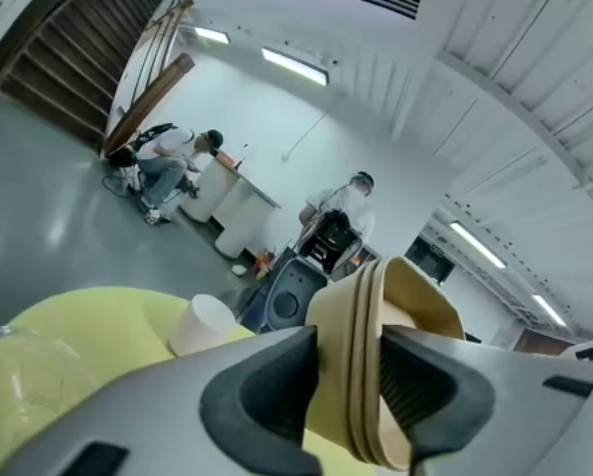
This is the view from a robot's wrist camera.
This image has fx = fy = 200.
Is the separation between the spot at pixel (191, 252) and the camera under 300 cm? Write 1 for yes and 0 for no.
1
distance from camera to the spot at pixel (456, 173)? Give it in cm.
192.7 cm
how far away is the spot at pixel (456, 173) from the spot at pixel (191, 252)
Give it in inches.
115.6 in
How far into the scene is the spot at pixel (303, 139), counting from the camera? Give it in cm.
235.1 cm
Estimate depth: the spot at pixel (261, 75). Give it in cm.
261.5 cm
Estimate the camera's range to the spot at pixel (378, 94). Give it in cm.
189.8 cm
